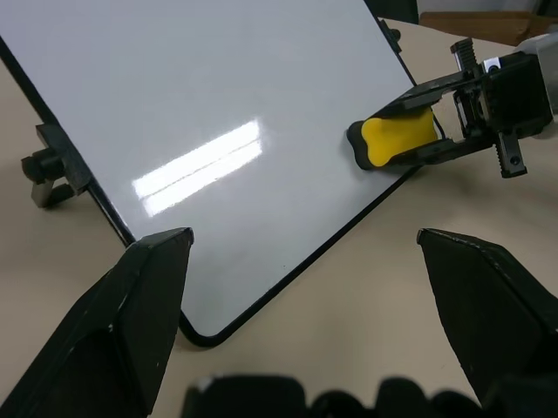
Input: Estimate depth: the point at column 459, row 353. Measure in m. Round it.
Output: 0.08 m.
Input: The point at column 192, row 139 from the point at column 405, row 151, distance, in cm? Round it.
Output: 14 cm.
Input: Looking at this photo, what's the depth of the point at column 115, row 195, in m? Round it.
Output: 0.16 m.
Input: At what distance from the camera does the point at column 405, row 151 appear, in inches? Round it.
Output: 9 in.
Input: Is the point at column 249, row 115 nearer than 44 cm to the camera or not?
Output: Yes.
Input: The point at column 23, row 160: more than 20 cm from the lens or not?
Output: No.
